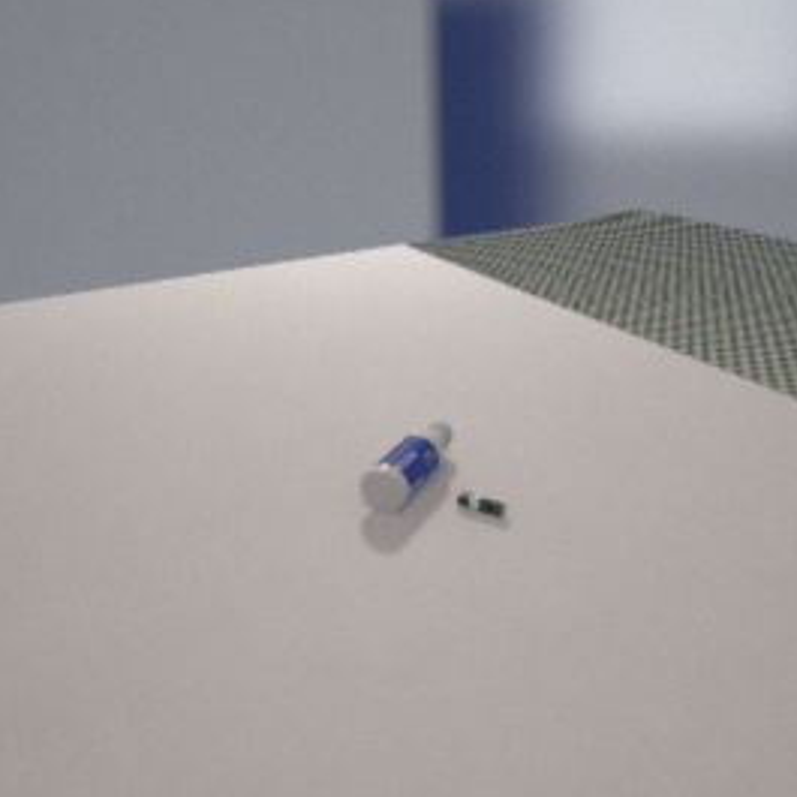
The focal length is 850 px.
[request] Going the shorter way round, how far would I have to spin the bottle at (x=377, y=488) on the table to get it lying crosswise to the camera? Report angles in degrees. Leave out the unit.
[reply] 63
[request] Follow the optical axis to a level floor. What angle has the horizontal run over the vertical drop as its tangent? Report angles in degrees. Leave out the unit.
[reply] 67
